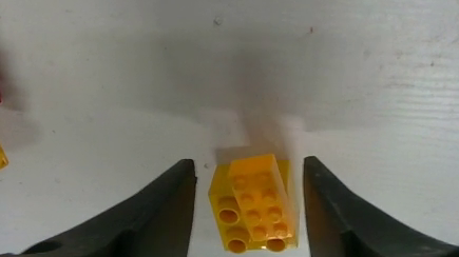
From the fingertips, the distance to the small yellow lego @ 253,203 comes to 1.5 centimetres.
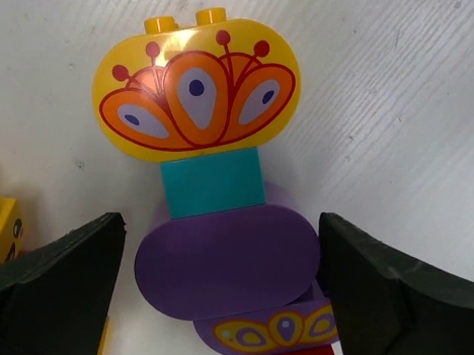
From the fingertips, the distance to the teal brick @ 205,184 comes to 3.0 centimetres.
